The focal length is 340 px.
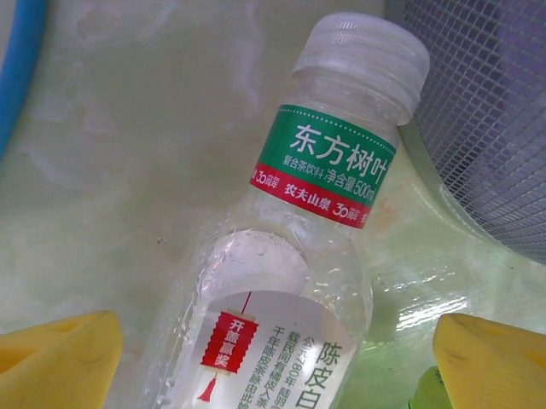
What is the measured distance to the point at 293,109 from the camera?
0.096 m

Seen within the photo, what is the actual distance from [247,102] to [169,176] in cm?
4.4

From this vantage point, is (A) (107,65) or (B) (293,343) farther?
(A) (107,65)

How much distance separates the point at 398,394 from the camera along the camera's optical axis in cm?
17.2

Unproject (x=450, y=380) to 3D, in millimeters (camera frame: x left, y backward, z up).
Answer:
(-44, -83, -44)

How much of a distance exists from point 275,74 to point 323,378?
4.36 inches

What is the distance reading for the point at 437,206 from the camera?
15.7 cm

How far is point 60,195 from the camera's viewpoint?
5.22 inches

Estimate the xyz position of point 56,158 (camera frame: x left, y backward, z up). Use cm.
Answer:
(8.5, -13.0, 1.8)

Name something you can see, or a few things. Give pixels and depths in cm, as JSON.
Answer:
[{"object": "blue tube", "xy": [21, 60], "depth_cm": 11.9}, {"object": "white-capped bottle", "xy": [281, 256], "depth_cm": 9.3}]

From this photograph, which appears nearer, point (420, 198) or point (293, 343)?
point (293, 343)

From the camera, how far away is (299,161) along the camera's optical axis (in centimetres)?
9.4

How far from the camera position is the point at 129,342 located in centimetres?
14.7

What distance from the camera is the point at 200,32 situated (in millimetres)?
129

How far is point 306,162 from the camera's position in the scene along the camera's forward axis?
93 millimetres

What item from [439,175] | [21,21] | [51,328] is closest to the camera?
[51,328]

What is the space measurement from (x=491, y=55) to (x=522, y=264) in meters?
0.115

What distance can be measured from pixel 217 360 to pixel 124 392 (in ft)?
0.305
